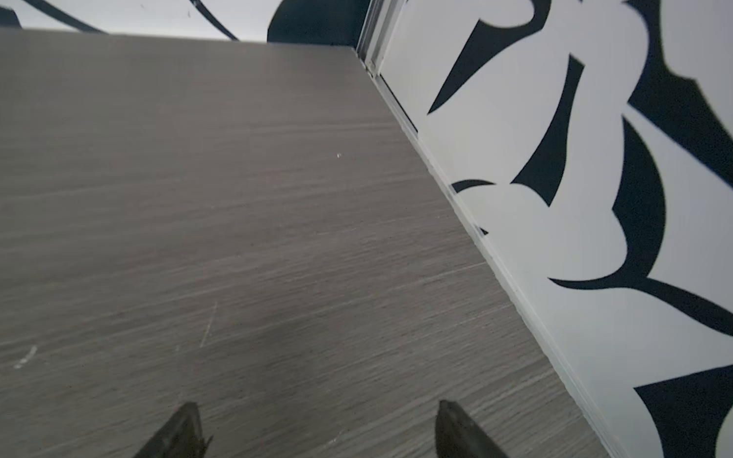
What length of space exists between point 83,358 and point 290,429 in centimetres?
12.1

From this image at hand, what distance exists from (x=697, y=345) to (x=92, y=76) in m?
0.538

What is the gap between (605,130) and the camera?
0.956ft

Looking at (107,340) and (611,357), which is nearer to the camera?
(107,340)

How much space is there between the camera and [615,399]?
0.292m

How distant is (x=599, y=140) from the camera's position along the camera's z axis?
0.296 metres

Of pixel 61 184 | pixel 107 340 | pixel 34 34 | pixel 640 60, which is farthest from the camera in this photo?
pixel 34 34

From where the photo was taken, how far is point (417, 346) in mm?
240

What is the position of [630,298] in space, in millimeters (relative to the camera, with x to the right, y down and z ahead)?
(209, 52, 292)

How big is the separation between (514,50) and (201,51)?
334mm

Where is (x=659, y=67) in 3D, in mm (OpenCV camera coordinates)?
(204, -106, 258)

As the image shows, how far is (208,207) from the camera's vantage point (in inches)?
9.68

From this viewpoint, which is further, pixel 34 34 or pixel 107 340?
pixel 34 34

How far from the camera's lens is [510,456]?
0.247 feet

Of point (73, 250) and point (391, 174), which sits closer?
point (73, 250)

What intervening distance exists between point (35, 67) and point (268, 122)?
21.4 centimetres

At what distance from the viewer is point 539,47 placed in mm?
324

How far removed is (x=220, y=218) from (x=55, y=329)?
116 mm

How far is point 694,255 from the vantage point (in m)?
0.259

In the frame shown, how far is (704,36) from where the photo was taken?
0.781 ft

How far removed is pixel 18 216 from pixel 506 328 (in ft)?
1.187

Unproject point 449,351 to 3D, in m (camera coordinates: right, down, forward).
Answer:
(0.058, 0.083, 0.247)

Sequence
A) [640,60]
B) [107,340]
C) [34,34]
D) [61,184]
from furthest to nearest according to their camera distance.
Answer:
1. [34,34]
2. [640,60]
3. [61,184]
4. [107,340]
